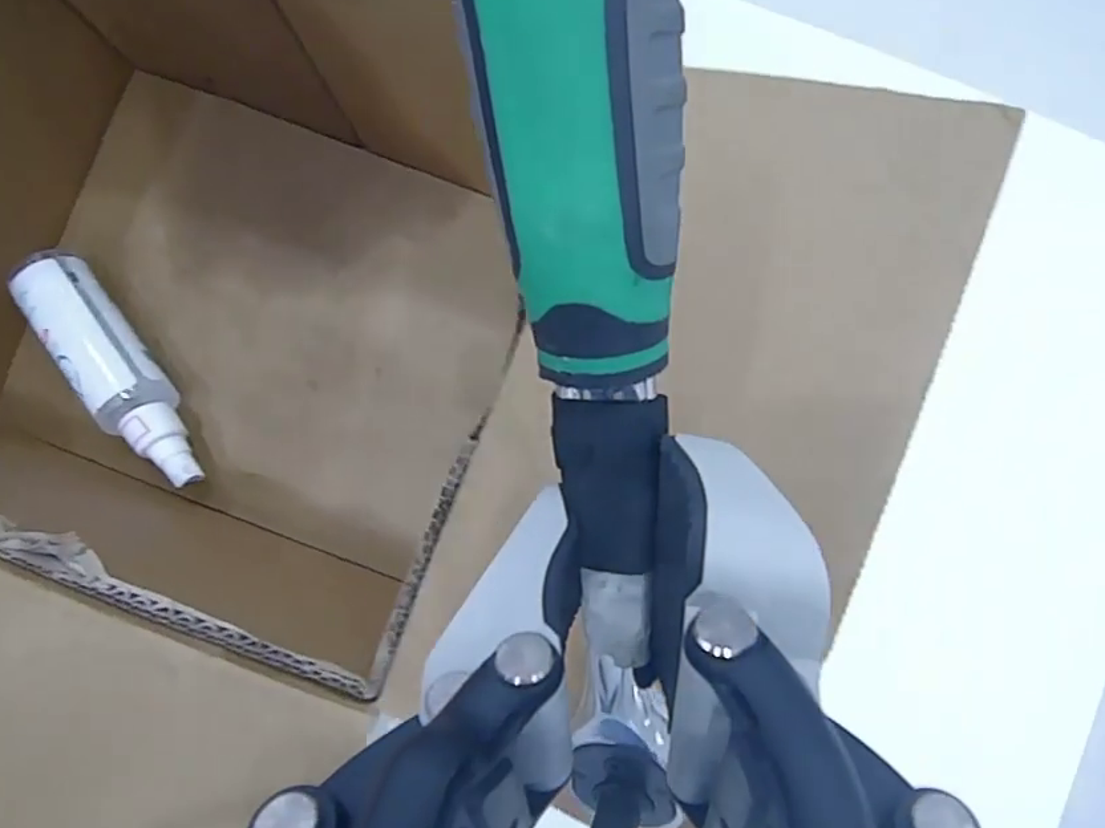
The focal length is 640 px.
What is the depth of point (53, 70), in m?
0.307
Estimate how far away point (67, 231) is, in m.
0.339
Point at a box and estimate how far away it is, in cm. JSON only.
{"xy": [148, 21], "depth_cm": 28.7}
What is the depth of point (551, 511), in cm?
11.3
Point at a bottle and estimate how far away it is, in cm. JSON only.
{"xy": [64, 304], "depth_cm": 31.0}
